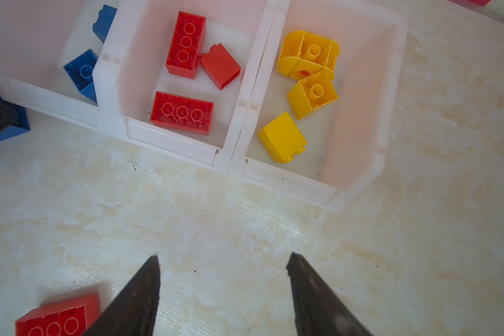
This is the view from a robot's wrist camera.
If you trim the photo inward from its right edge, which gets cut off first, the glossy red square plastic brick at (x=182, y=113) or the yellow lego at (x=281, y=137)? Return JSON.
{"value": "the yellow lego"}
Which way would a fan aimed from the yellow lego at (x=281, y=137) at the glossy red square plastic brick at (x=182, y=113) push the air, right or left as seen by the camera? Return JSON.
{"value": "left"}
